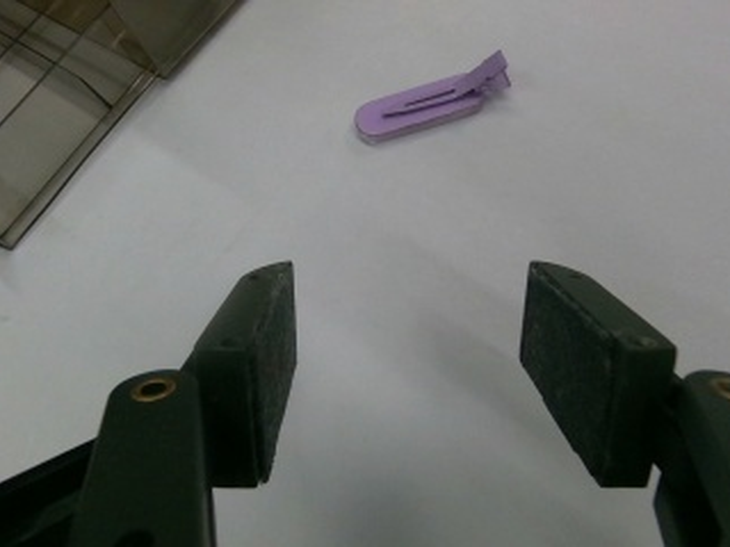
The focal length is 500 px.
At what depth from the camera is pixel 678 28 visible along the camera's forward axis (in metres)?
0.167

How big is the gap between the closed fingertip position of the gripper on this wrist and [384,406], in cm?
4.0

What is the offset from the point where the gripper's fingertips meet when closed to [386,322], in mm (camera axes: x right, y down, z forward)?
(-4, 8, 34)

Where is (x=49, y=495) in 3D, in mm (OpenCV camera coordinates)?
(-40, 28, 63)

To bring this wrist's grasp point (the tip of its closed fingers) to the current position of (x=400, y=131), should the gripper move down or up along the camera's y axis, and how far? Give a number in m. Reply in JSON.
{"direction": "up", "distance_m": 0.054}

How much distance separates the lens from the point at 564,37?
0.173 m

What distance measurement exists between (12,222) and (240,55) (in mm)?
106

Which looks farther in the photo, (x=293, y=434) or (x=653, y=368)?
(x=293, y=434)

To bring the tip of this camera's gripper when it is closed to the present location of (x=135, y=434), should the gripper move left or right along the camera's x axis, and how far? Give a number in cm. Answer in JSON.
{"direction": "left", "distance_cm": 3.8}

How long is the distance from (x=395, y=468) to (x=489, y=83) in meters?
0.124

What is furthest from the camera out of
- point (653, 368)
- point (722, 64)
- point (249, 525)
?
point (722, 64)

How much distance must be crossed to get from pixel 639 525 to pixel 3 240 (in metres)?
0.221

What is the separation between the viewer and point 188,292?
16.2 centimetres

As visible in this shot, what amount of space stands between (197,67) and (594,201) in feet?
0.516

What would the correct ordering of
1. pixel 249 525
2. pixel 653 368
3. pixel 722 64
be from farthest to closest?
pixel 722 64 → pixel 249 525 → pixel 653 368

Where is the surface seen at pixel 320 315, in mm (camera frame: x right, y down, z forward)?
(-13, 13, 151)

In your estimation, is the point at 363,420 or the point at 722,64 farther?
the point at 722,64

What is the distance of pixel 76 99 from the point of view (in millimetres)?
202

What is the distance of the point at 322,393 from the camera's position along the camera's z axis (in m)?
0.142

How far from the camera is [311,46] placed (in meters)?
0.192

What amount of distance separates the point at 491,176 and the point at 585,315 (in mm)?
89

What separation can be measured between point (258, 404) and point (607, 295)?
0.060 metres

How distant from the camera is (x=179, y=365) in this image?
153mm

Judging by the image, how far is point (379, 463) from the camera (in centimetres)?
13.3

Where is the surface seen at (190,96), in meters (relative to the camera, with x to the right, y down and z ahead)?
(-0.068, -0.069, 0.193)

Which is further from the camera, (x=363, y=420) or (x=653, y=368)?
(x=363, y=420)

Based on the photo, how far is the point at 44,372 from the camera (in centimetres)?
16.1
